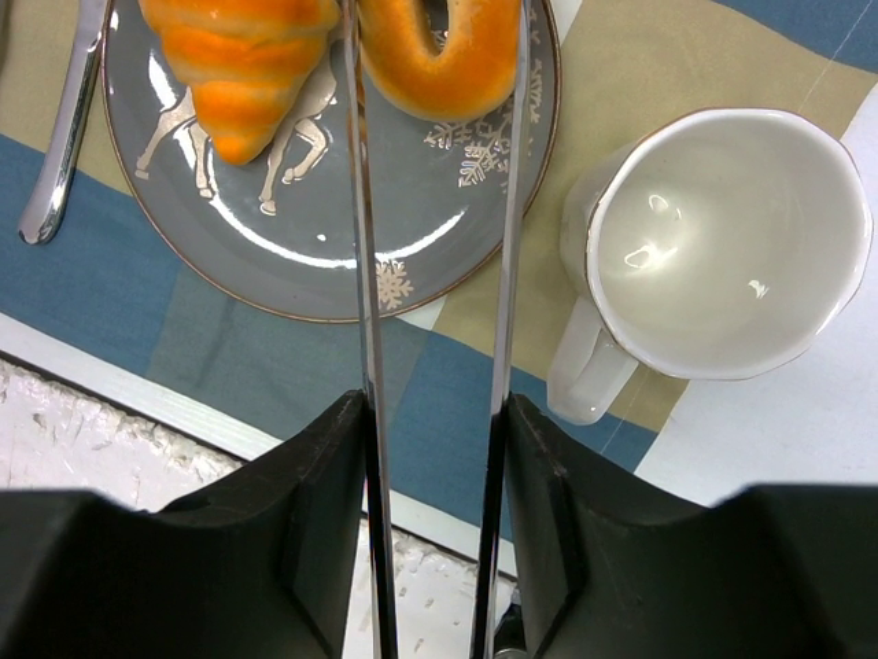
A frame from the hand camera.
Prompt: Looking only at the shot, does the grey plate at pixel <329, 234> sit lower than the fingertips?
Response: No

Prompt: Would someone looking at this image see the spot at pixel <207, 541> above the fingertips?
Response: No

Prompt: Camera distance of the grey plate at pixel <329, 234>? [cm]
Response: Approx. 27.5 cm

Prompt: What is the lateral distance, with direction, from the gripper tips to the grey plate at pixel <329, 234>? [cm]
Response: Left 5.4 cm

